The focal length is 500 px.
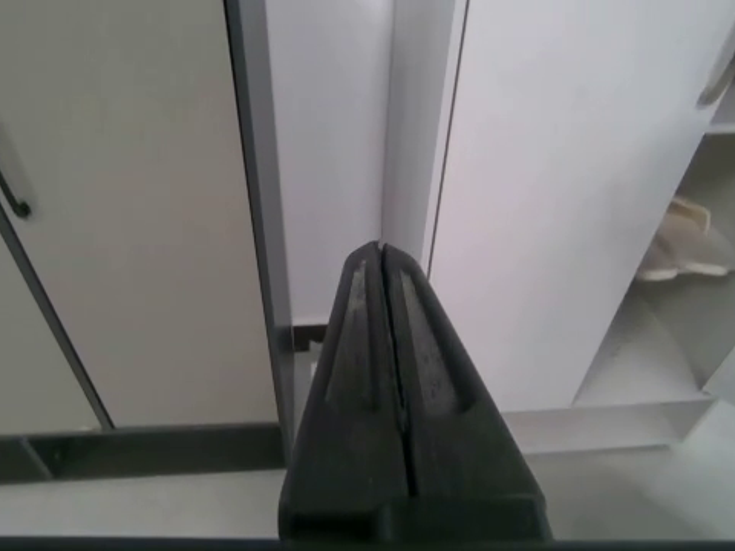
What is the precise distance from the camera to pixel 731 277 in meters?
0.78

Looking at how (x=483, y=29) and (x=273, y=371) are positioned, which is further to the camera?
(x=273, y=371)

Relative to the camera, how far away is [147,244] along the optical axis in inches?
20.30

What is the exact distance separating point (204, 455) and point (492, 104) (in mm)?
675

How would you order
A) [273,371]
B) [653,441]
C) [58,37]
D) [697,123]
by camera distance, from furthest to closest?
[653,441] > [273,371] > [697,123] > [58,37]

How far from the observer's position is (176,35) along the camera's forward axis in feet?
1.29

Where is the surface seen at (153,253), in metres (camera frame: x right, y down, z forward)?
(-0.225, -0.023, 0.524)

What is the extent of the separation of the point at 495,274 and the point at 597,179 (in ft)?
0.48

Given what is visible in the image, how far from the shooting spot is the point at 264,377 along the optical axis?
26.37 inches

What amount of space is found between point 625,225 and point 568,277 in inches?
3.28

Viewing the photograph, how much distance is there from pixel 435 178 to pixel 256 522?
0.61 metres

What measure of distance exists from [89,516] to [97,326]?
0.39m

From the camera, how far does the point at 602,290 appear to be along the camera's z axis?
2.079 feet

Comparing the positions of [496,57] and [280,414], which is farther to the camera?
[280,414]

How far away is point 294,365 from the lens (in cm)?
101.7

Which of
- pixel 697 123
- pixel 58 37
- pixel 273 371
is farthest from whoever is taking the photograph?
pixel 273 371

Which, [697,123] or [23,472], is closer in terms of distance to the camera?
[697,123]

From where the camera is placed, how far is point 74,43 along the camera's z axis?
0.39 meters

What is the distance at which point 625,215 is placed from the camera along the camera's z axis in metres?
0.56

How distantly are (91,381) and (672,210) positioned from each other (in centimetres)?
86.5

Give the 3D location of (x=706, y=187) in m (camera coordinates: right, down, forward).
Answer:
(0.530, -0.138, 0.832)

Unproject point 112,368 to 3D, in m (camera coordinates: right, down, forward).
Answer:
(-0.326, 0.119, 0.632)

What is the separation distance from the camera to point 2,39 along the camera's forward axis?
38.4 cm
